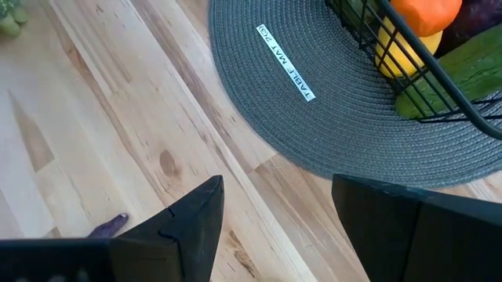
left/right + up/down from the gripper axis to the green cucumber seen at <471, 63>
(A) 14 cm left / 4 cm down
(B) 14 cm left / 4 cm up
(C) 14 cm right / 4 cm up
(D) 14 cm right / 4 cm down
C

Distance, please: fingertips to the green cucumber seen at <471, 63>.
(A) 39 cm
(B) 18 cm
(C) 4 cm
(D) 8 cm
B

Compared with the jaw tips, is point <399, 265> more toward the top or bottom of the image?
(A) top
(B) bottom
B

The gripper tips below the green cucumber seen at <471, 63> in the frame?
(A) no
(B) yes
B

